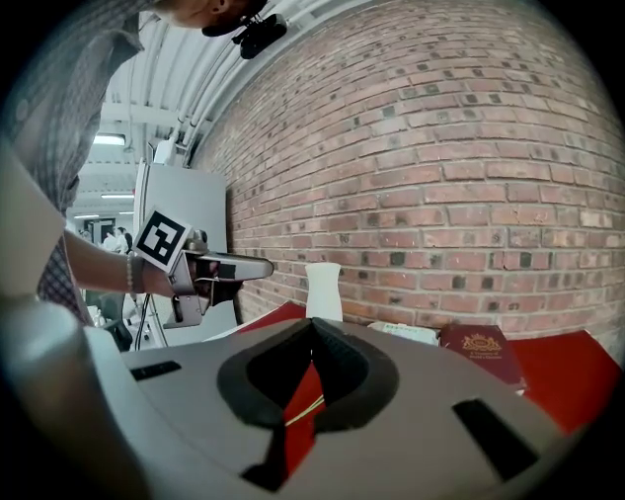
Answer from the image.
Point column 294, row 317 to point column 293, row 293, how far, in centimeters? Use a full sentence.

Between point column 294, row 317 and point column 293, row 293, the distance is 13.5 centimeters.

Which lies at the greater depth: point column 281, row 285 or point column 179, row 268? Use a full sentence.

Of point column 281, row 285 and point column 179, row 268, the one with the larger depth is point column 281, row 285.

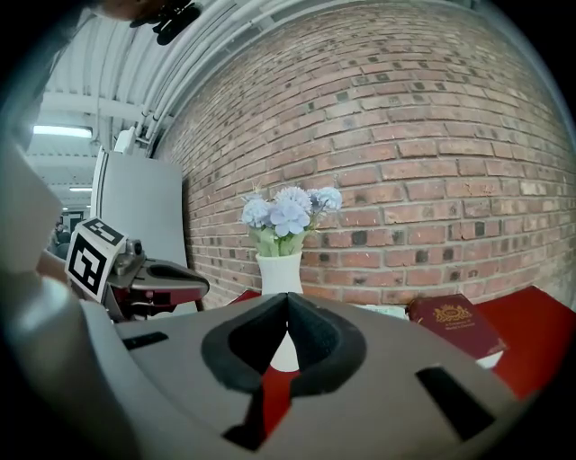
Point column 337, row 219 to point column 399, row 129, how far, in centimeters? Use a full sentence.

Between point column 337, row 219 and point column 399, row 129, the distance is 32.3 centimeters.

Which lies at the greater depth: point column 399, row 129 or point column 295, row 129? Use a full sentence.

Of point column 399, row 129 and point column 295, row 129, the one with the larger depth is point column 295, row 129.

